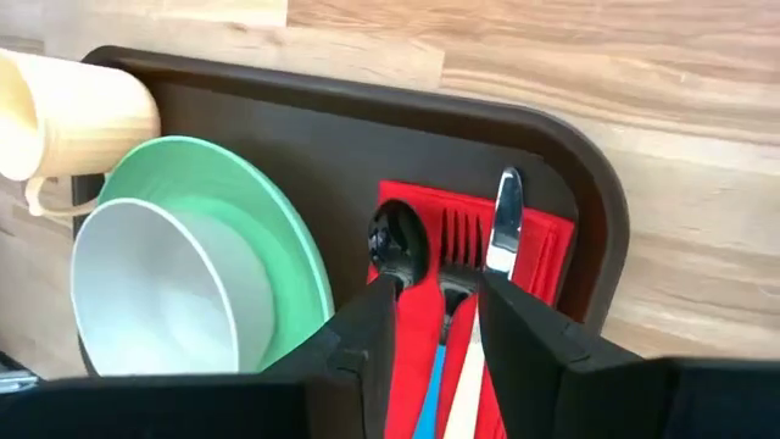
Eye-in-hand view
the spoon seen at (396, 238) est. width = 36mm
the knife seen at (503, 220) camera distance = 221mm
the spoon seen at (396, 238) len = 55mm
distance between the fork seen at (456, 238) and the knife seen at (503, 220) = 31mm
